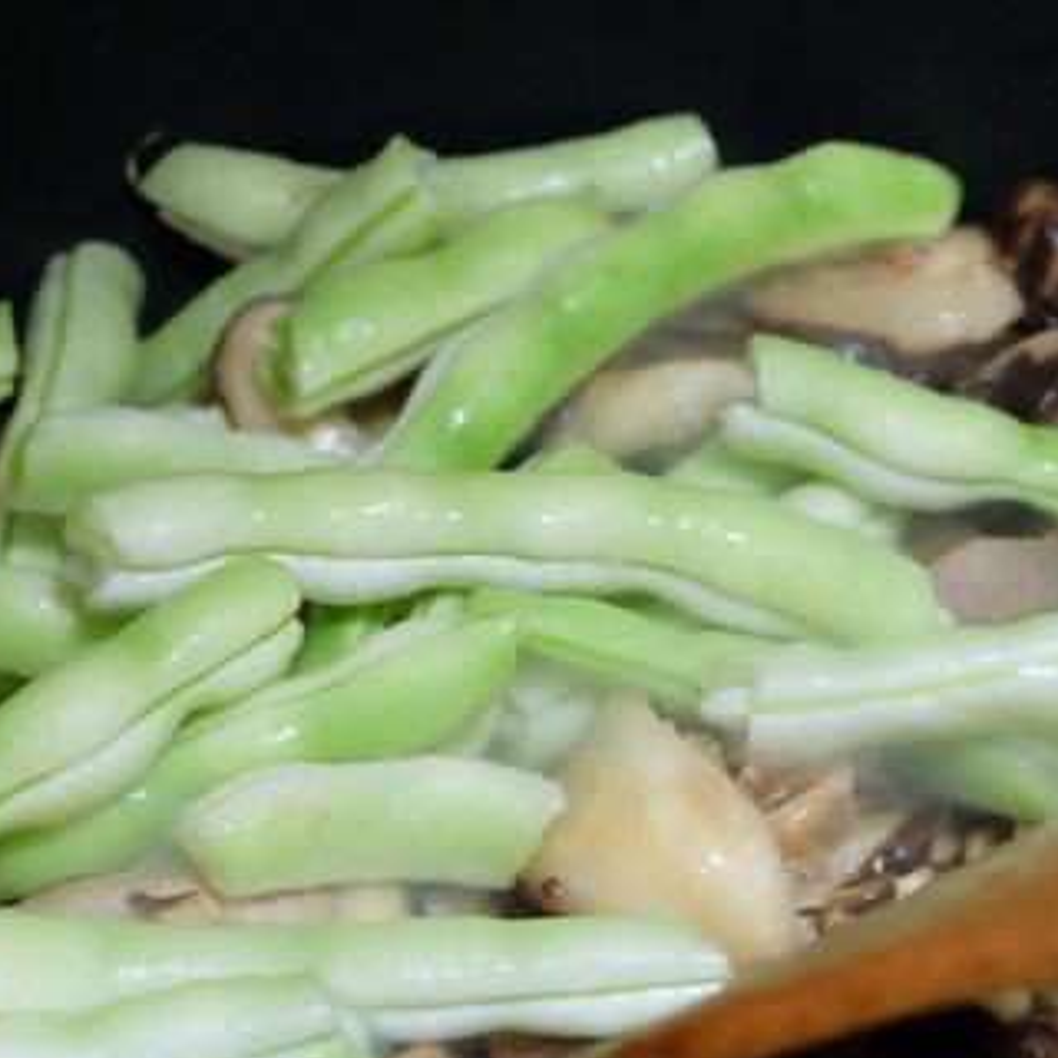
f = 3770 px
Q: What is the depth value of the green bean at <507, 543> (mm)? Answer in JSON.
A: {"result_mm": 352}
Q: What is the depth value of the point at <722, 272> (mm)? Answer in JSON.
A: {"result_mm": 385}
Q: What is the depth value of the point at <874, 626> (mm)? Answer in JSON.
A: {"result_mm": 352}
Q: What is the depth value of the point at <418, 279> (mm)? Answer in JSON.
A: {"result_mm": 378}
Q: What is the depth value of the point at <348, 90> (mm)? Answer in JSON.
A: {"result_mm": 407}
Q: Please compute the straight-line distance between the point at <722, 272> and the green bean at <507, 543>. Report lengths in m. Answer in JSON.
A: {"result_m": 0.049}
